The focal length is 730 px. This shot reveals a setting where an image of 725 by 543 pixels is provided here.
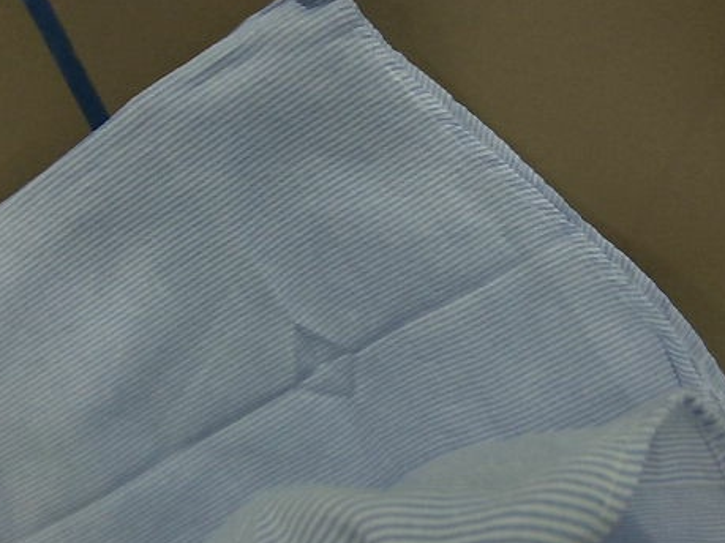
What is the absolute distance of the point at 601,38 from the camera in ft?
0.874

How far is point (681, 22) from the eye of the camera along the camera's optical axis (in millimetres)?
262

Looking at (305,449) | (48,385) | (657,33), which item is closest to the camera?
(657,33)

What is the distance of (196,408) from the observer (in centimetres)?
30.9

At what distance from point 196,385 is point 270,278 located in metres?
0.057

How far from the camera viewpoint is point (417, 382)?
29.5 centimetres

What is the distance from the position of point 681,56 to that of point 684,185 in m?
0.048

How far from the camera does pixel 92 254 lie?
0.311 m

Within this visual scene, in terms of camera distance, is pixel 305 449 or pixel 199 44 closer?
pixel 199 44

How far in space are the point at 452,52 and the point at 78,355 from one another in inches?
8.11

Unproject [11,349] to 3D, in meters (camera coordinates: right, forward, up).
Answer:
(-0.158, 0.330, -0.035)

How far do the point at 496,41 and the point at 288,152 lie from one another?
9.0 centimetres

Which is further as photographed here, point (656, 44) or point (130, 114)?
point (130, 114)

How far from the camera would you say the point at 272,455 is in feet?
1.020

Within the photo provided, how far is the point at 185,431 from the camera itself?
313 mm

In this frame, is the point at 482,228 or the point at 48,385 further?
the point at 48,385

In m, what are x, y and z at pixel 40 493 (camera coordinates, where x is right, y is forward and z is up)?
(-0.152, 0.347, -0.105)

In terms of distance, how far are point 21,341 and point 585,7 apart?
0.903ft

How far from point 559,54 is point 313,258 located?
0.400ft

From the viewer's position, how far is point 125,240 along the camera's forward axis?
11.97 inches

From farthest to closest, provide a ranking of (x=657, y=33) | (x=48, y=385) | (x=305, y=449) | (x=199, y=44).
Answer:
(x=48, y=385) → (x=305, y=449) → (x=199, y=44) → (x=657, y=33)

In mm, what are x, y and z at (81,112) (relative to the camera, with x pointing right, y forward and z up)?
(-117, 300, 66)

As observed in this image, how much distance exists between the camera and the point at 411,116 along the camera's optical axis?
0.910 ft
